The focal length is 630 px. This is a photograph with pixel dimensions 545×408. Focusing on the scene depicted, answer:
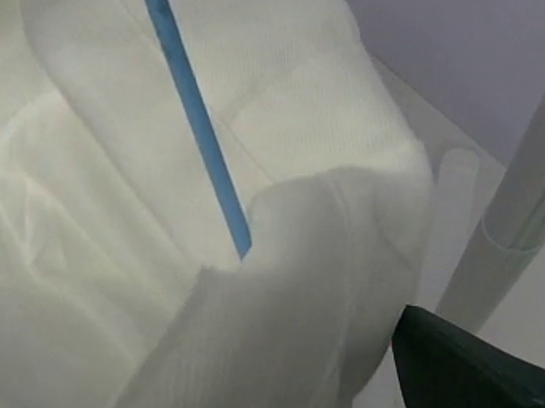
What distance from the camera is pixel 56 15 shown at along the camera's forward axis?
0.586 ft

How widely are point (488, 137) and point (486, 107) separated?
0.109 feet

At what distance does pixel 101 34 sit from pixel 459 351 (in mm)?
128

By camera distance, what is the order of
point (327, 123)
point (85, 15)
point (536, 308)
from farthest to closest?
point (536, 308) → point (85, 15) → point (327, 123)

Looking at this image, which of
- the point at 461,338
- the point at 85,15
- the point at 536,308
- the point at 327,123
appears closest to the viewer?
the point at 461,338

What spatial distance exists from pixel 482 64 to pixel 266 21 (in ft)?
1.182

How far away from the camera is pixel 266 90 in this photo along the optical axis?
0.499 ft

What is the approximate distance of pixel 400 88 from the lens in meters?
0.574

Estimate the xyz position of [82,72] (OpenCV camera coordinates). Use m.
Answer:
(-0.054, -0.037, 0.173)

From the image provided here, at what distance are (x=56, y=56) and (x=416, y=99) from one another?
0.437 meters

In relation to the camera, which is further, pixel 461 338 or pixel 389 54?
pixel 389 54

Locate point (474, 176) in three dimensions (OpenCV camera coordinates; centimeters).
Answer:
(16.1, -2.2, 51.9)

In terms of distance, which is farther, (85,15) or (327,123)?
(85,15)

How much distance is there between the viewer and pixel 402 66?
56.5 centimetres

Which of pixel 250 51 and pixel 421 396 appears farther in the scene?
pixel 250 51

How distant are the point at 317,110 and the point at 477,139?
1.400 ft

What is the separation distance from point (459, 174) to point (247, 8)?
0.390 m

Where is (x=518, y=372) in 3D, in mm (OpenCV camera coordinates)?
(40, 28, 104)

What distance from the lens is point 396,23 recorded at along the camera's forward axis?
0.536 m

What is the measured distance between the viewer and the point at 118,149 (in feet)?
0.541

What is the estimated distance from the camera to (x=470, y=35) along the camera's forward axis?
47.1 cm

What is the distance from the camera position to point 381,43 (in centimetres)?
57.0

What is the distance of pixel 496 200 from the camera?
0.723ft
